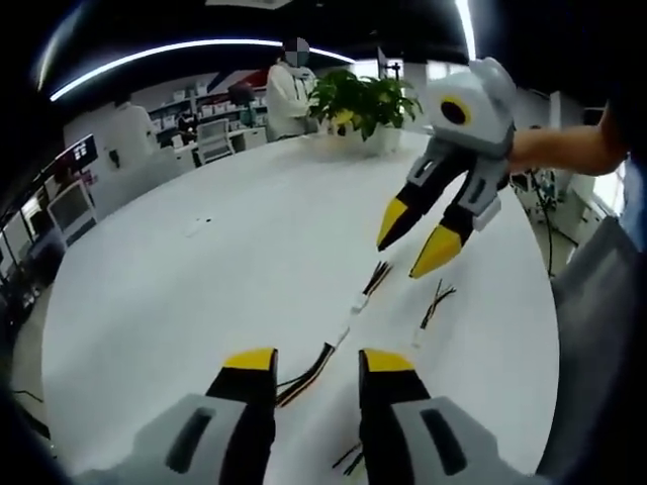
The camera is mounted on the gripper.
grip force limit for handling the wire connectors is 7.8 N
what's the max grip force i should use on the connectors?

7.8 N

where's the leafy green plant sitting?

it's in a white planter at the far edge of the table, next to the person standing at the back.

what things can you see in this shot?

there are grippers with coloured tips, some short bundles of wires, a white table, a leafy plant, a person standing at the back and some office chairs and shelves.

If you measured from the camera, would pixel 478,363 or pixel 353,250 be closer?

Pixel 478,363.

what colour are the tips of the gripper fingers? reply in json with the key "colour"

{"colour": "yellow"}

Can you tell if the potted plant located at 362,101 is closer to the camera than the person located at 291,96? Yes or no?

Yes.

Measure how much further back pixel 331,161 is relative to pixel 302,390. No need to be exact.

Around 0.51 meters.

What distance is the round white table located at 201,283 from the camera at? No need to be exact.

Around 0.24 meters.

